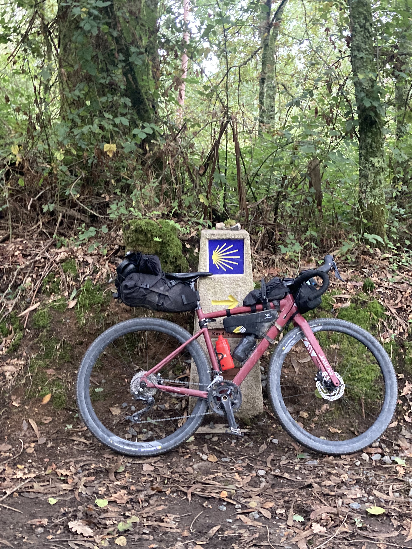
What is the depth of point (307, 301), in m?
3.619
